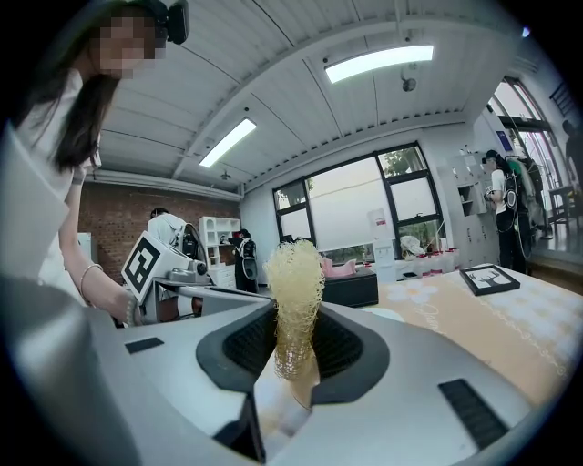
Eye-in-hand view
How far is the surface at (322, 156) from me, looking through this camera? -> That's 263.1 cm.
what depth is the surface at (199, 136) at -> Approximately 155.0 cm.
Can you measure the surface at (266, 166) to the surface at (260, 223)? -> 150.5 cm or so.
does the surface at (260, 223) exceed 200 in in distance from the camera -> No.
